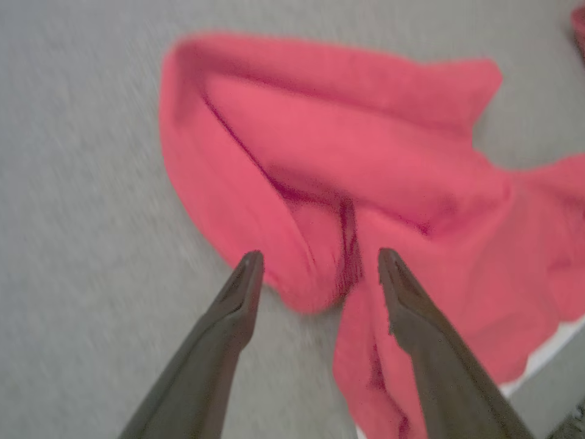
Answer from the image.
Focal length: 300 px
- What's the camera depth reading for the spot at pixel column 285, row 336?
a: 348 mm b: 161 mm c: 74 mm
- b
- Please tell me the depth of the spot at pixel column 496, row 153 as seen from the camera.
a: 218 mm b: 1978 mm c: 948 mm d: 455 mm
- a
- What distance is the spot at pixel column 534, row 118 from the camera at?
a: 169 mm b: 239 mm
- b
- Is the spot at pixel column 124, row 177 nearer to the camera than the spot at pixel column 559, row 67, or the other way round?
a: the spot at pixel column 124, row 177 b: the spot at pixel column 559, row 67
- a
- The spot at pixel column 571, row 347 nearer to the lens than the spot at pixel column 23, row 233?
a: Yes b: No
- b
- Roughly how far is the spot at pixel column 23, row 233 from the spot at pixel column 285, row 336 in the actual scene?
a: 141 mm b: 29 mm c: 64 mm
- a
